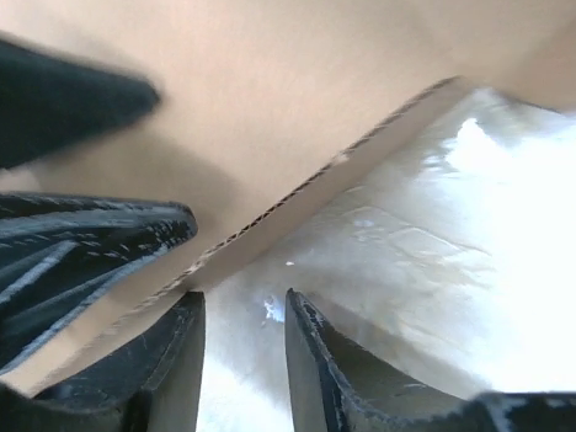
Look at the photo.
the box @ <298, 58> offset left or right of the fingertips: Right 1.9 cm
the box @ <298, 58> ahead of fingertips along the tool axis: 7.2 cm
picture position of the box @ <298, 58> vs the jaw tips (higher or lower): Higher
